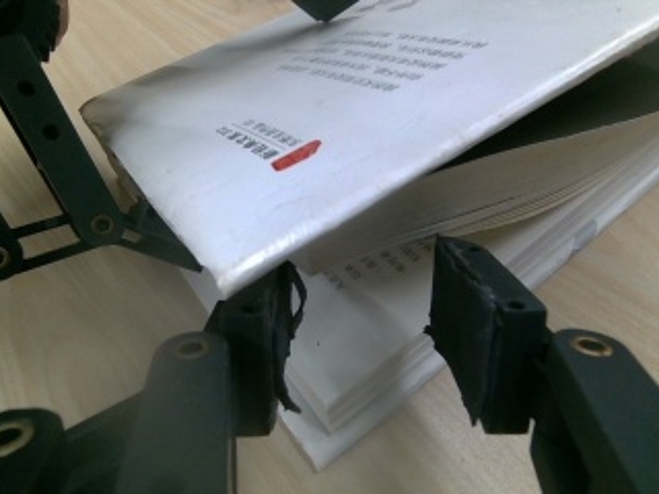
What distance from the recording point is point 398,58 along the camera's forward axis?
4.16 inches

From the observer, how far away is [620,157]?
142 millimetres

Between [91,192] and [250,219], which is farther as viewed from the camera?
[91,192]

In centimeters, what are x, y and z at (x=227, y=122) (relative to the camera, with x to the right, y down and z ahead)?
(-2.3, -2.8, 10.0)

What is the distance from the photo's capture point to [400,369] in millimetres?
120

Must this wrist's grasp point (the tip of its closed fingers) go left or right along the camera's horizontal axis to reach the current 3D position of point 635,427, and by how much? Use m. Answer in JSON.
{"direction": "right", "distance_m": 0.027}

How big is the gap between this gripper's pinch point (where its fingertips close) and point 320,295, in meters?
0.025

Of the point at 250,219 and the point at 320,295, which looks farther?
the point at 320,295

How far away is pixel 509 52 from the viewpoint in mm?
94

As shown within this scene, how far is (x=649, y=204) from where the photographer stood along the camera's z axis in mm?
175

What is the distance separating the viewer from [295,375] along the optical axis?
116 millimetres

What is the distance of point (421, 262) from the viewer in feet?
0.453

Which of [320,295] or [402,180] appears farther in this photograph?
[320,295]

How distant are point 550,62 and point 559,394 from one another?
62mm

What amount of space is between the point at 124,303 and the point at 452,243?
4.73 inches

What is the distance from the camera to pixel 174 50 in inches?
9.77

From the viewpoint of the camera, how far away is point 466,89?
85 mm

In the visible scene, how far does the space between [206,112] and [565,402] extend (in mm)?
96

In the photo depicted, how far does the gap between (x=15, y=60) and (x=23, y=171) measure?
4.46 inches

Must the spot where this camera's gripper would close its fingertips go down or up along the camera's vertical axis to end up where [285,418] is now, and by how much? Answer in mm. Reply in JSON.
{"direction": "down", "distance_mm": 40}

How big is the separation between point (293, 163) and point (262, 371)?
0.036 metres

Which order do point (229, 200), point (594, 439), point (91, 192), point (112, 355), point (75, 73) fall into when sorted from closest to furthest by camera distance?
point (594, 439) → point (229, 200) → point (91, 192) → point (112, 355) → point (75, 73)

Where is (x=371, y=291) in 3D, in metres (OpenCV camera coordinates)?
(0.012, 0.013, 0.133)

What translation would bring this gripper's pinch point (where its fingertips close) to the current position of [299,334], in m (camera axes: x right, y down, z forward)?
(-0.015, 0.018, 0.011)

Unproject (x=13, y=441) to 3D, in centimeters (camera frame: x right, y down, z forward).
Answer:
(-3.8, 2.3, 5.2)

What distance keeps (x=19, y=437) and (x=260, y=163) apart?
0.054 metres

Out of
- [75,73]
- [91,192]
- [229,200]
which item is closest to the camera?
[229,200]
